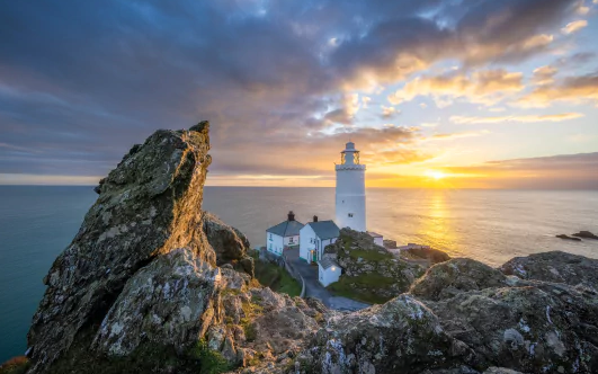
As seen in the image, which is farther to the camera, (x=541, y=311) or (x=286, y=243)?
(x=286, y=243)

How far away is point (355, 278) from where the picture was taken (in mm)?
36171

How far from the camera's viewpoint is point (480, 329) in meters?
5.78

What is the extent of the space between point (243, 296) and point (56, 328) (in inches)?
282

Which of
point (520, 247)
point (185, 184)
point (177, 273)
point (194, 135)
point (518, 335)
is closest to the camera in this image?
point (518, 335)

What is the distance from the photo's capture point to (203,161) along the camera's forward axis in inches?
488

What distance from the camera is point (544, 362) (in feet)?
16.3

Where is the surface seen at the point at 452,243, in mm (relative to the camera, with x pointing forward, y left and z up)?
(75106, -43551, -16556)

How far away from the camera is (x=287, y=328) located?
34.9 ft

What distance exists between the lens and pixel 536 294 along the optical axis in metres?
5.91

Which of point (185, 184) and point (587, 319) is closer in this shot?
point (587, 319)

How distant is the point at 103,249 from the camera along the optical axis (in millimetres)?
8417

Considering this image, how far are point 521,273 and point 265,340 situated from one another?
11141 millimetres

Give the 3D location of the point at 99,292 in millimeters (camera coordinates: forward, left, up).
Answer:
(7785, 6362, -3370)

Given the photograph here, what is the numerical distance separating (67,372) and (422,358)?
8881 mm

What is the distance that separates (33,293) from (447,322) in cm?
5966

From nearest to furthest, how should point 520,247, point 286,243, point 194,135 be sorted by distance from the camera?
1. point 194,135
2. point 286,243
3. point 520,247

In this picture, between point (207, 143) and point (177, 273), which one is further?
point (207, 143)

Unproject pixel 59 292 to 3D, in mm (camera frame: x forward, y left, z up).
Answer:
(7994, 7914, -3487)

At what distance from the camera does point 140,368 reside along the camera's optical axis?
6.39 m

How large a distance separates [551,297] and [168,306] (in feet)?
31.7

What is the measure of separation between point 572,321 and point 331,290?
106 feet

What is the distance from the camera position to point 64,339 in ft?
23.5
